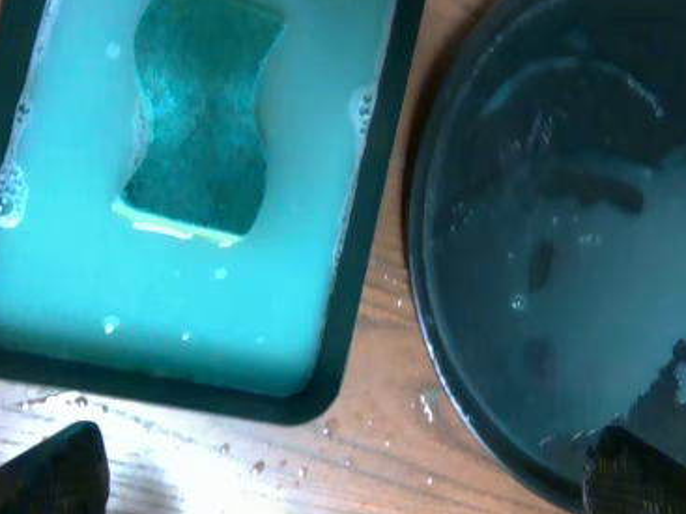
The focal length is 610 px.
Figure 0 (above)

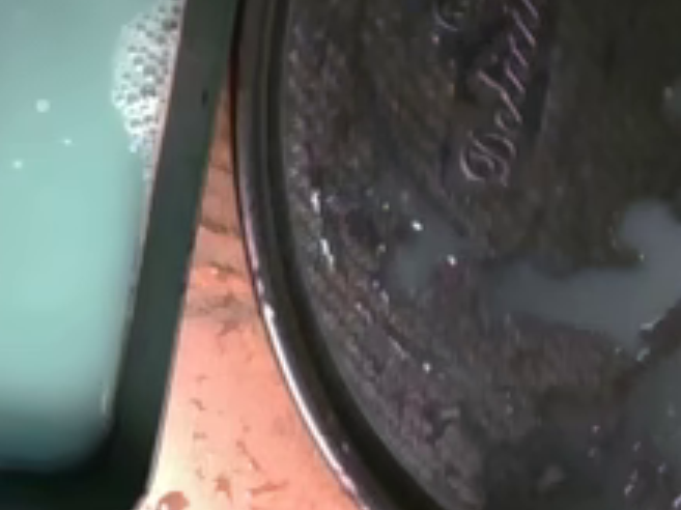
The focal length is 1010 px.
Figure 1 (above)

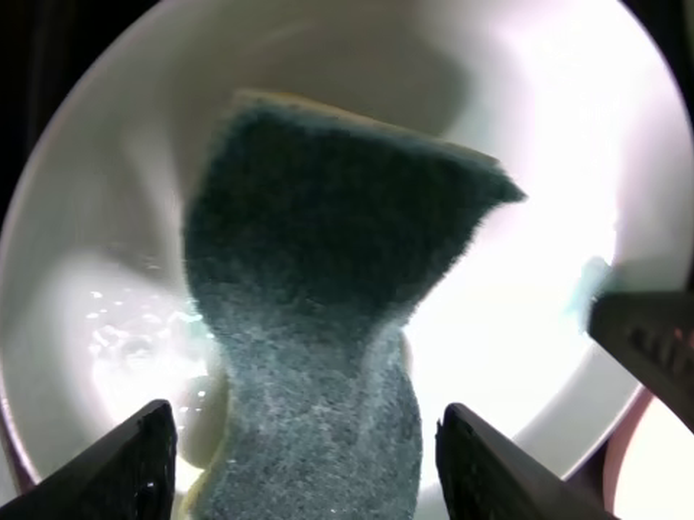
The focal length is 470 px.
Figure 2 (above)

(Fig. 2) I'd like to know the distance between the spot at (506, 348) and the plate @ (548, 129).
About 7.1 centimeters.
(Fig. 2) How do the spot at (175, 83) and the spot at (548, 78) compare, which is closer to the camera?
The spot at (175, 83).
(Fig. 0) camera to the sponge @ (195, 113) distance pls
About 28.7 centimeters.
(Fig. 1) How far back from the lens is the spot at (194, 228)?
About 24.8 centimeters.
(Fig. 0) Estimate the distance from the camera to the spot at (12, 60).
About 28.6 centimeters.
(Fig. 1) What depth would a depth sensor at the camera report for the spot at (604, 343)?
About 30.7 centimeters.
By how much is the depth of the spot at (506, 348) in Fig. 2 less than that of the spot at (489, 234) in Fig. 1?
12.7 centimeters.
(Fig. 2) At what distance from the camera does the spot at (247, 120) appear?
About 9.6 centimeters.
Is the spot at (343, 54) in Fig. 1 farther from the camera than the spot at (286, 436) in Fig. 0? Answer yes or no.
No.
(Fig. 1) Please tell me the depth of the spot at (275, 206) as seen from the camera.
About 25.8 centimeters.
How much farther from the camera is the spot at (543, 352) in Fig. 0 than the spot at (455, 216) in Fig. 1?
7.9 centimeters.
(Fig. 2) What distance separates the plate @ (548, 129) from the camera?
About 13.4 centimeters.
